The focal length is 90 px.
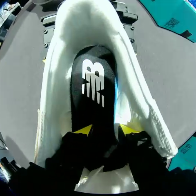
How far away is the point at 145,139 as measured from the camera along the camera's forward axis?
63mm

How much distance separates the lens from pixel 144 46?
0.144 m

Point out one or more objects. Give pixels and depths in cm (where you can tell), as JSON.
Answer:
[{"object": "black insole", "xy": [94, 81], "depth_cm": 10.4}, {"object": "shoe", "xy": [137, 94]}]

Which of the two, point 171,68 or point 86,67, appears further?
point 171,68

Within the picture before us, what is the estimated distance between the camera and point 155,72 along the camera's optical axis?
145 mm

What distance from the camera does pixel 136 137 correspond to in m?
0.067

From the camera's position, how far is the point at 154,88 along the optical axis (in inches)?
5.77

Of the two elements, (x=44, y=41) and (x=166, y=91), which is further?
(x=166, y=91)

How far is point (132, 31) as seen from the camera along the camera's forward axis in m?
0.088

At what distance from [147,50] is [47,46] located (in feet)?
0.609

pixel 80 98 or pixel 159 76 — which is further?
pixel 159 76

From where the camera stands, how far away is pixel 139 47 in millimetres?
144

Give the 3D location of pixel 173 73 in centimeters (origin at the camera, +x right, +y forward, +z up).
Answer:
(18.1, 14.6, 5.9)

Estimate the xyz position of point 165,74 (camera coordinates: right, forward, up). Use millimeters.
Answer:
(149, 146, 51)

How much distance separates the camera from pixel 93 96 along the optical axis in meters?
0.107

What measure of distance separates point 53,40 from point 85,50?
0.049 meters

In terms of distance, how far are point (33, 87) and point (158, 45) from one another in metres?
0.302

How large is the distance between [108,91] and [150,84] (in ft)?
0.333
